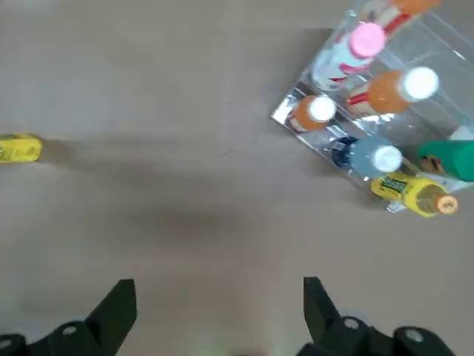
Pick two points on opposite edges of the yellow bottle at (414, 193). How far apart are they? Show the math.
Real size ~ 5.8 cm
Endpoints: (408, 208), (422, 177)
Apparent size = sqrt((422 - 408)**2 + (208 - 177)**2) = 34 px
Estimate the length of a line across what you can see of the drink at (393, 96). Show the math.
Real size ~ 5.7 cm
Endpoints: (390, 71), (396, 113)
Apparent size = sqrt((396 - 390)**2 + (113 - 71)**2) = 42 px
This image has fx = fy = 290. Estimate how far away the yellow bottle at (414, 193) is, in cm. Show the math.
Depth = focal length * real size / apparent size = 290 * 5.8 / 34 = 49.5 cm
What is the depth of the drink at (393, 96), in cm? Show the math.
Depth = focal length * real size / apparent size = 290 * 5.7 / 42 = 39.4 cm
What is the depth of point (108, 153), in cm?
68.5
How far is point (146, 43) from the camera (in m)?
0.65
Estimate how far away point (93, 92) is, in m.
0.67
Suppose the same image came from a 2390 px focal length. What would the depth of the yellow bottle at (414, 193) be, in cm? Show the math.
Depth = focal length * real size / apparent size = 2390 * 5.8 / 34 = 407.7 cm
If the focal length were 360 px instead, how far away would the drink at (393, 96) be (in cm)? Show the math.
Depth = focal length * real size / apparent size = 360 * 5.7 / 42 = 48.9 cm
